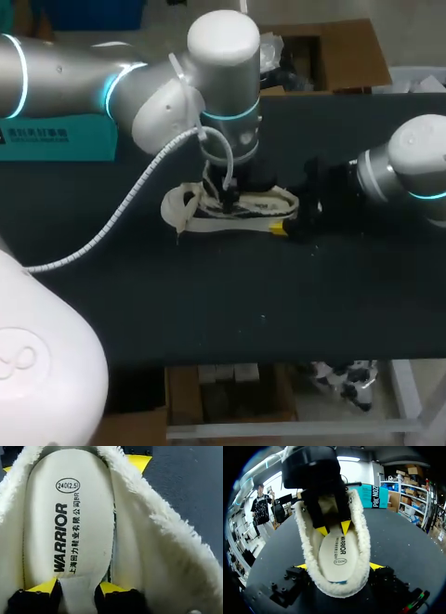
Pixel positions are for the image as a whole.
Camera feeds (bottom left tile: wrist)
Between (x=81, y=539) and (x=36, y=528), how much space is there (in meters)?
0.033

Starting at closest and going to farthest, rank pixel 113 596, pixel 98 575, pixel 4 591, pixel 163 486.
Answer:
pixel 4 591
pixel 113 596
pixel 98 575
pixel 163 486

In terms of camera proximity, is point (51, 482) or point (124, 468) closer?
point (124, 468)

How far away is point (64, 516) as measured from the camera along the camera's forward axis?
9.1 cm

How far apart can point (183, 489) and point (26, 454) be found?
138 mm

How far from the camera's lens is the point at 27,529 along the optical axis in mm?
85

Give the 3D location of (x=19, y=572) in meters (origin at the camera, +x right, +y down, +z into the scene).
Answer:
(-0.061, 0.030, 0.076)

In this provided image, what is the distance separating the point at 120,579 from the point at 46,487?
0.279ft

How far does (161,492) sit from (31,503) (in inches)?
4.38

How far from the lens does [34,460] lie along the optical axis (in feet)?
0.232

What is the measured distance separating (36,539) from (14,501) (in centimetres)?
3.3

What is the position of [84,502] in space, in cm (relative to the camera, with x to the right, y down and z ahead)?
(-1.8, -1.9, 9.3)

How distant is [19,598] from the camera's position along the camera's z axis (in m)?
0.059

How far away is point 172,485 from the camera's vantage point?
12.1cm

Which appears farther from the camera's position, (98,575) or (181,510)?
(181,510)

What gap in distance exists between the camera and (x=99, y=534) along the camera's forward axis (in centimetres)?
9.6

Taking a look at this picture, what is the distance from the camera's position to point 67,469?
0.091 m

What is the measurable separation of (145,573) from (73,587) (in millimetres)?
53

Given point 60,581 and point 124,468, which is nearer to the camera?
point 124,468

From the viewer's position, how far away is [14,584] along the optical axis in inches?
2.50

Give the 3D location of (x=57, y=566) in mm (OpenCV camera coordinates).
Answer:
(-38, 26, 92)

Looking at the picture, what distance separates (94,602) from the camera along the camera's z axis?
0.304 feet

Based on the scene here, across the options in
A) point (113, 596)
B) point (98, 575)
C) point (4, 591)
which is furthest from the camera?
point (98, 575)
